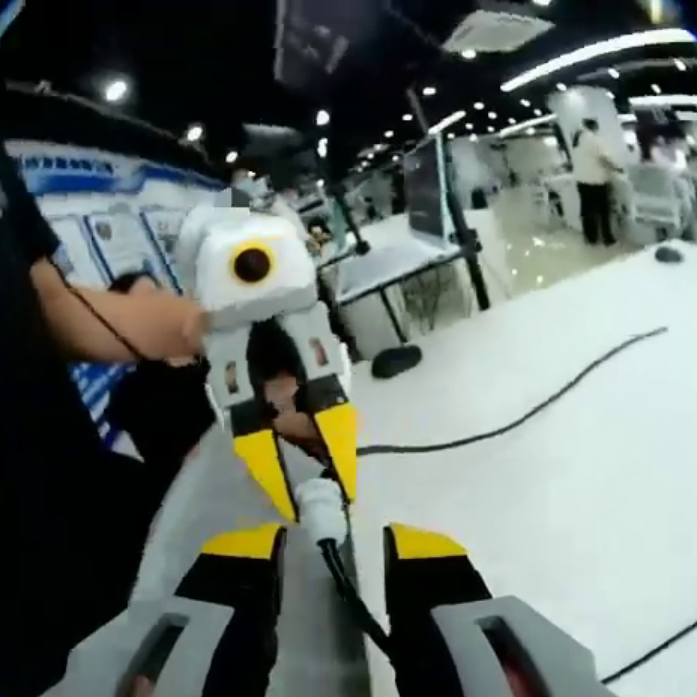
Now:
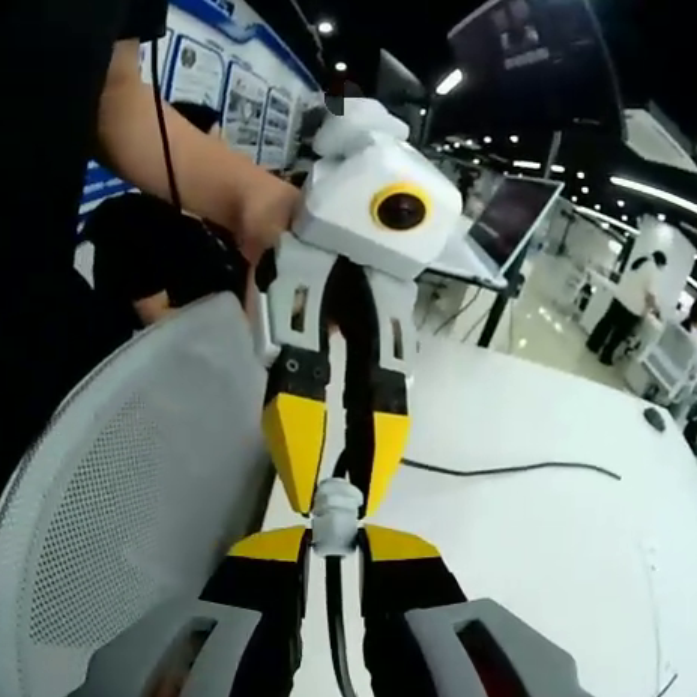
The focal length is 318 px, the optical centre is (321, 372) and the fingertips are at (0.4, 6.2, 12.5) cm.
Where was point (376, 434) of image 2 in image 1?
[323, 432]
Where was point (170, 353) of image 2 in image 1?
[206, 482]
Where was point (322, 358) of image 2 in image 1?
[258, 400]
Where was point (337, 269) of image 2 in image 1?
[254, 333]
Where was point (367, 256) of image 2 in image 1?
[264, 309]
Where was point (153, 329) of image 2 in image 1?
[183, 468]
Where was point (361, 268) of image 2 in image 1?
[273, 320]
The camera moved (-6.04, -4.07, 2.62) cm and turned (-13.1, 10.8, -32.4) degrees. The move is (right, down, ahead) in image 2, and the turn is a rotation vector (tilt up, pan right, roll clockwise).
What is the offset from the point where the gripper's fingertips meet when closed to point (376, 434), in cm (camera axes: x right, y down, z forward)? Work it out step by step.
Same point in image 1: (323, 432)
Lens distortion: small
Corrected for the turn = (323, 432) rotated by (13.1, -10.8, 32.4) degrees = (253, 338)
Shift in x = 253 - 376 = -123 px
Pixels from centre = 253 - 321 = -68 px
Depth = (focal length * move right - pixels from centre * move ahead) / shift = (318 * (-6.04) - (-68) * 2.62) / (-123) = (-1920.72 - (-178.16)) / (-123) = -1742.56 / (-123) = 14.2 cm
Right of the camera = (x - centre x) * depth / focal length = (376 - 321) * 14.2 / 318 = 2.5 cm
Down from the camera = (y - centre y) * depth / focal length = (434 - 372) * 14.2 / 318 = 2.8 cm
From the fingertips = (right, down, depth) - fingertips = (2.5, 2.8, 14.2) - (0.4, 6.2, 12.5) = (2.1, -3.4, 1.7) cm
Is that point where the fingertips would close? no
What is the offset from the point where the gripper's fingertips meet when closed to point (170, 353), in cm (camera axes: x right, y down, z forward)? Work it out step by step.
Same point in image 1: (206, 482)
Lens distortion: noticeable, but triangulation still works here
Corrected for the turn = (206, 482) rotated by (13.1, -10.8, 32.4) degrees = (114, 316)
Shift in x = 114 - 170 = -56 px
Pixels from centre = 114 - 321 = -207 px
Depth = (focal length * move right - pixels from centre * move ahead) / shift = (318 * (-6.04) - (-207) * 2.62) / (-56) = (-1920.72 - (-542.34)) / (-56) = -1378.38 / (-56) = 24.6 cm
Right of the camera ≈ -12.7 cm
Down from the camera ≈ -1.6 cm
From the fingertips = (right, down, depth) - fingertips = (-12.7, -1.6, 24.6) - (0.4, 6.2, 12.5) = (-13.1, -7.8, 12.1) cm
Is that point where the fingertips would close? no
